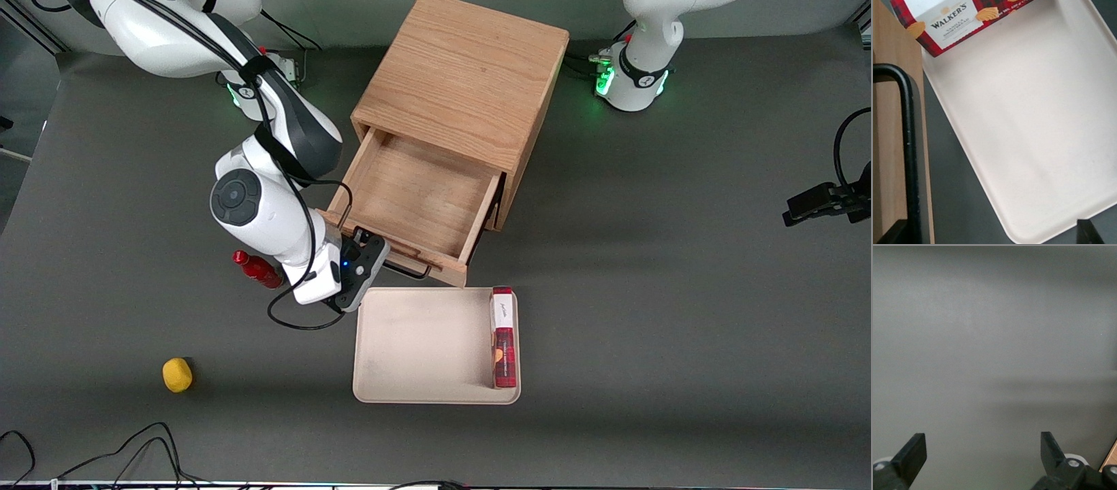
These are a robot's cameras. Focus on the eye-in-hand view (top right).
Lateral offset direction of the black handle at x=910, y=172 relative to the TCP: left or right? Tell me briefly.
The black handle at x=910, y=172 is positioned to the gripper's left.
